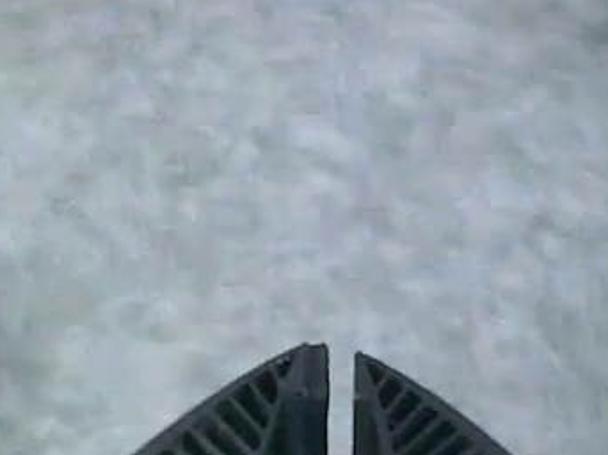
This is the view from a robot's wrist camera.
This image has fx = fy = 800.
What depth does the camera see the spot at pixel 244,313 at? Answer in a sentence.
Answer: I'd estimate 0.285 m.
From where the camera stands, is the spot at pixel 557,256 or the spot at pixel 11,23 closer? Tell me briefly.
Answer: The spot at pixel 557,256, by the look of it.
Distance of the spot at pixel 27,143 relative to the spot at pixel 11,23? Answer in a sentence.
Answer: I get 0.043 m.
From where this photo was taken, how far away is the spot at pixel 27,143? Tell me briefly.
Answer: About 0.301 m.
